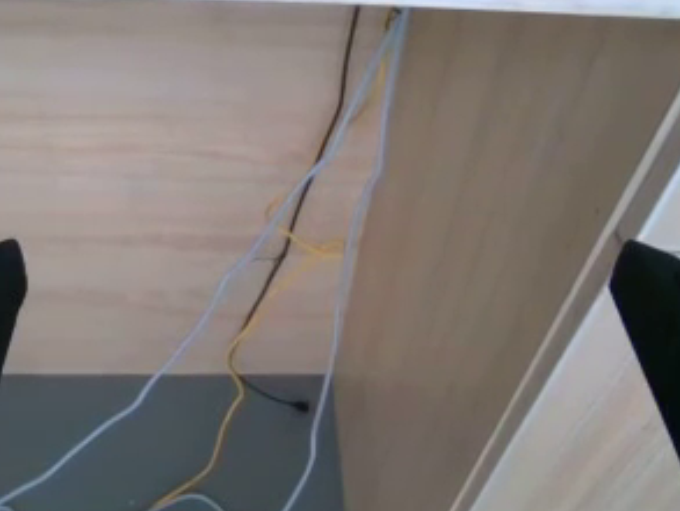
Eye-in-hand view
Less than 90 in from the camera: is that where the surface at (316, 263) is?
Yes.
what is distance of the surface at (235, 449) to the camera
Looks like 46.1 in.
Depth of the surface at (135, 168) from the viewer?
About 37.5 in from the camera.
